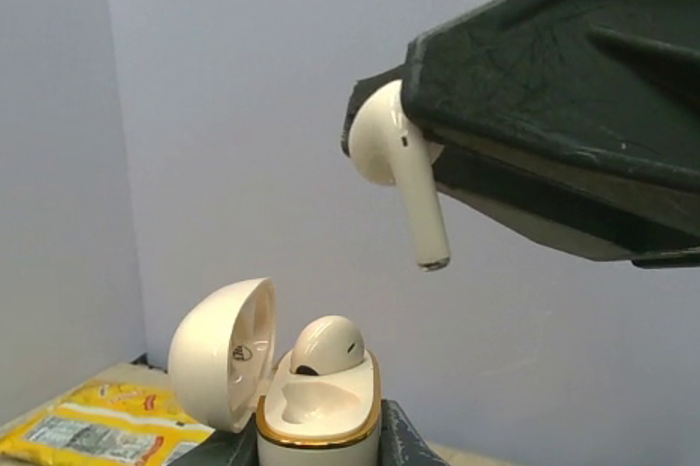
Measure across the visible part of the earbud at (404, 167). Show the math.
Physical size ≈ 2.6 cm
Endpoints: (365, 102), (446, 236)
Size in pixels = √((446 − 365)² + (236 − 102)²) = 157 px
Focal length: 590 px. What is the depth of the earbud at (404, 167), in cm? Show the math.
Depth = focal length × physical size / size in pixels = 590 × 2.6 / 157 = 9.8 cm
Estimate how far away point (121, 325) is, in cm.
84.7
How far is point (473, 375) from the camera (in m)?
0.693
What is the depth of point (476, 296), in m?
0.661
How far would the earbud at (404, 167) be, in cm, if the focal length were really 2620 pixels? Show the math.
Depth = focal length × physical size / size in pixels = 2620 × 2.6 / 157 = 43.4 cm
